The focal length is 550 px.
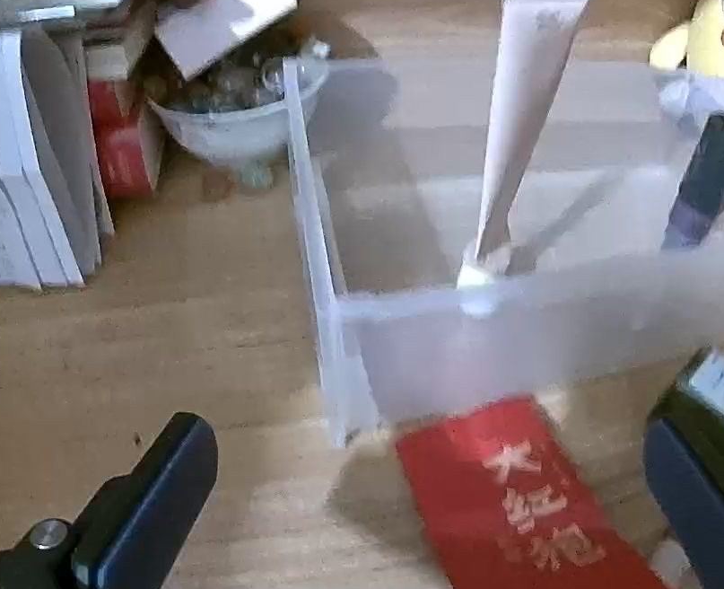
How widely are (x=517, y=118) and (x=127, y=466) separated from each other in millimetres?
188

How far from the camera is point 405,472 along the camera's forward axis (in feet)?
0.628

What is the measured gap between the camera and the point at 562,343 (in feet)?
0.615

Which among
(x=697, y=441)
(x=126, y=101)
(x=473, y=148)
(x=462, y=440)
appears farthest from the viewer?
(x=473, y=148)

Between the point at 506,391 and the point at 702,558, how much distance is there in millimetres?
133

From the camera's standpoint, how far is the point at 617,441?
0.653 feet

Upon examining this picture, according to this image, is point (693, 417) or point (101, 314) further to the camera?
point (101, 314)

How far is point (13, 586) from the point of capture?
0.059 m

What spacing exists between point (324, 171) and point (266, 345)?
0.112m

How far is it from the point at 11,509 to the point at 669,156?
42.2cm

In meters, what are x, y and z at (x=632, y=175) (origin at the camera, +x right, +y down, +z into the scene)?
(0.177, -0.078, 0.325)

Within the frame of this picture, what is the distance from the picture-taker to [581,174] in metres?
0.321

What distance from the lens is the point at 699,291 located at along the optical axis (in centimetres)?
18.2

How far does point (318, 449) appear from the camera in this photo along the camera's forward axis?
0.202m

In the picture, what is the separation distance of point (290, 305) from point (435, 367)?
93mm

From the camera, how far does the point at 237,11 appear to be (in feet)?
0.839

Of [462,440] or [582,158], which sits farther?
[582,158]

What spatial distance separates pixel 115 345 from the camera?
23.3 cm

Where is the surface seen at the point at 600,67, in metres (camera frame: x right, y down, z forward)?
(0.133, -0.128, 0.272)

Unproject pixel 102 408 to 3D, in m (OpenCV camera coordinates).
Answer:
(-0.109, 0.048, 0.210)

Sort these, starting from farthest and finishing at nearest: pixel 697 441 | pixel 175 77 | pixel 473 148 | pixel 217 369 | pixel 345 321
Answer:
1. pixel 473 148
2. pixel 175 77
3. pixel 217 369
4. pixel 345 321
5. pixel 697 441

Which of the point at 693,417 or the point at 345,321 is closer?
the point at 345,321

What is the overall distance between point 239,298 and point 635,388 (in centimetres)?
18.2
